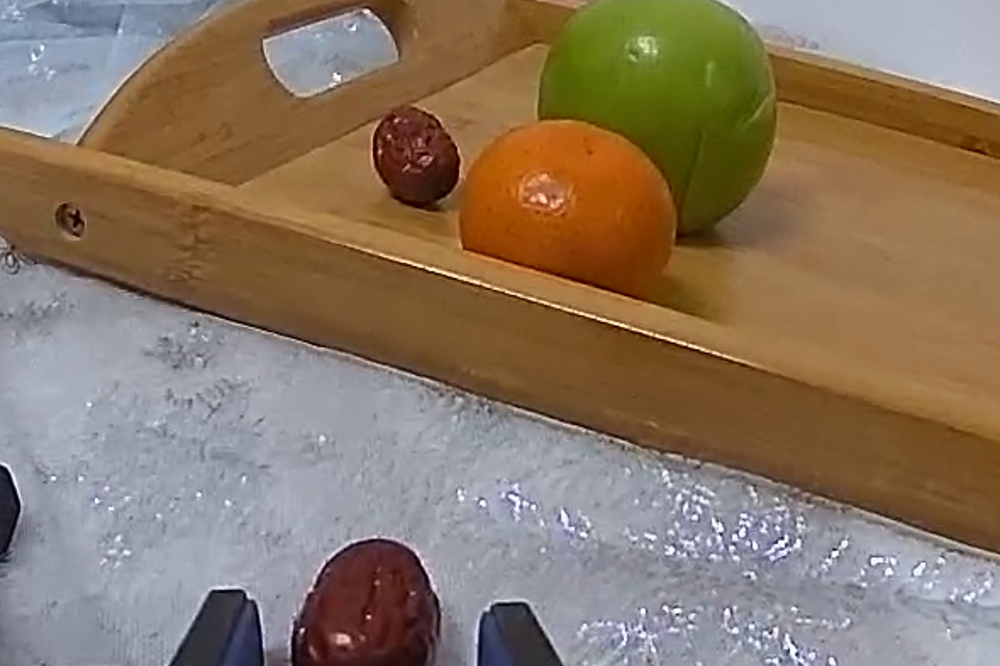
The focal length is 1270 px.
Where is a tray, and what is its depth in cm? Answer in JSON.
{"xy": [955, 319], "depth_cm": 27.2}
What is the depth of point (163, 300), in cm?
26.4
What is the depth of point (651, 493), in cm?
21.0
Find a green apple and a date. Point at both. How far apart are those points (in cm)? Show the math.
Green apple: pixel (661, 66), depth ≈ 27.7 cm
Date: pixel (361, 641), depth ≈ 16.1 cm
Difference in the image plane ≈ 12.0 cm
Depth difference = 27.7 − 16.1 = 11.6 cm
Distance = √(difference in the image plane² + depth difference²) = √(12.0² + 11.6²) = 16.7 cm
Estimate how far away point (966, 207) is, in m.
0.343
